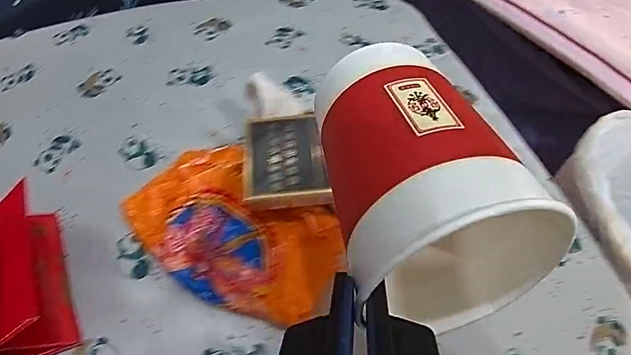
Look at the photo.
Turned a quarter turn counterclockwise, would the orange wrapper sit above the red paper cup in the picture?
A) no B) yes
A
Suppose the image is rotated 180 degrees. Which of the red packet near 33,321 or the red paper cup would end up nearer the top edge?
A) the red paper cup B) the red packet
B
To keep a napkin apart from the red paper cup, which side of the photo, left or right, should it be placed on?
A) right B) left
B
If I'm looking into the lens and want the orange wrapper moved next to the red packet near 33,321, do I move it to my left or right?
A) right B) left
A
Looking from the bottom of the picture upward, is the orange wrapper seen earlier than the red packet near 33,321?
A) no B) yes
A
